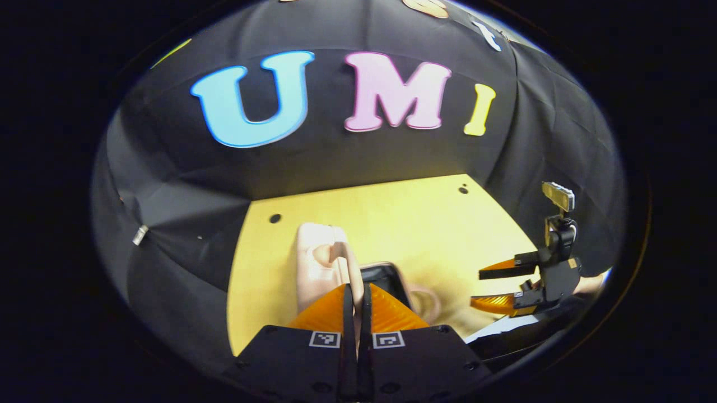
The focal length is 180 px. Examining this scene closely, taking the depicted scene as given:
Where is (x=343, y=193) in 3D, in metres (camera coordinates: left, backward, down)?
(0.061, -0.581, -0.041)

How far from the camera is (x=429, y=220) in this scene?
0.482m

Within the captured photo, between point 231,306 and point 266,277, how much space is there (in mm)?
136

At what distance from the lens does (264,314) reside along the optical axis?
27.0 cm

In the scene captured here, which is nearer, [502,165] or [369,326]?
[369,326]

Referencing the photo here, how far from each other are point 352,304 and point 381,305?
19mm

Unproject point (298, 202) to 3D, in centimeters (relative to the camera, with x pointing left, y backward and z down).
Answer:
(20.5, -55.7, -1.0)

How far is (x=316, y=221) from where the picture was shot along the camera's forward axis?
488 mm

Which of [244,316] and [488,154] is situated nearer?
[244,316]

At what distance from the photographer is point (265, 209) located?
53.1 cm

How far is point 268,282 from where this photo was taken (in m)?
0.337

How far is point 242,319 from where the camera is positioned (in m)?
0.247

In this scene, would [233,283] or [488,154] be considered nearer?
[233,283]

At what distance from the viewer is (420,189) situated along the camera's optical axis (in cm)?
59.1

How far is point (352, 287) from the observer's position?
0.120 meters

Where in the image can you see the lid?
(317, 263)

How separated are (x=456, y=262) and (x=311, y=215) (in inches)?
16.31

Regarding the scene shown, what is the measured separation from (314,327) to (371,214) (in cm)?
44.5
